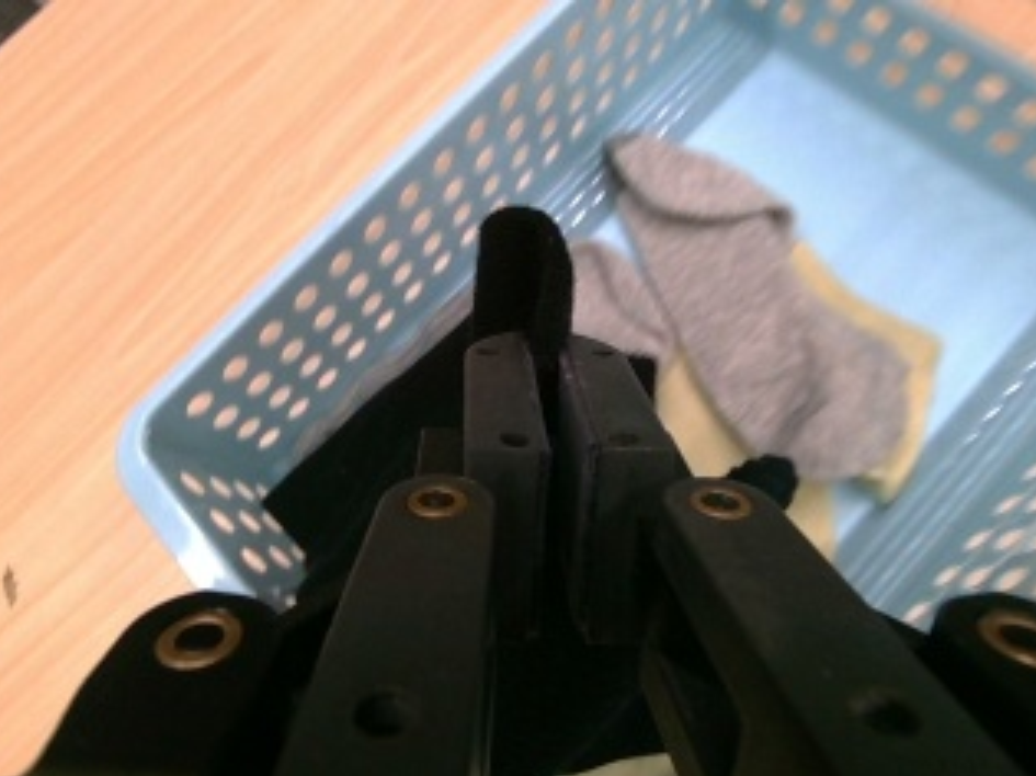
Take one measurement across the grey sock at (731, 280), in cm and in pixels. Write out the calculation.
Physical size ≈ 14.5 cm
Edges: (624, 138), (872, 466)
Apparent size = √((872 - 624)² + (466 - 138)²) = 411 px
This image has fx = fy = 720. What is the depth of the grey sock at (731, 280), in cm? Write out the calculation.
Distance = focal length × physical size / apparent size = 720 × 14.5 / 411 = 25.4 cm
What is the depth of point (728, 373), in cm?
25.0
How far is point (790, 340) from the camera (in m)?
0.242
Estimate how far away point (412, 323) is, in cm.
28.1
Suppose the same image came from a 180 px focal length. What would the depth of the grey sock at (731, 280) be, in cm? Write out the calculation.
Distance = focal length × physical size / apparent size = 180 × 14.5 / 411 = 6.4 cm
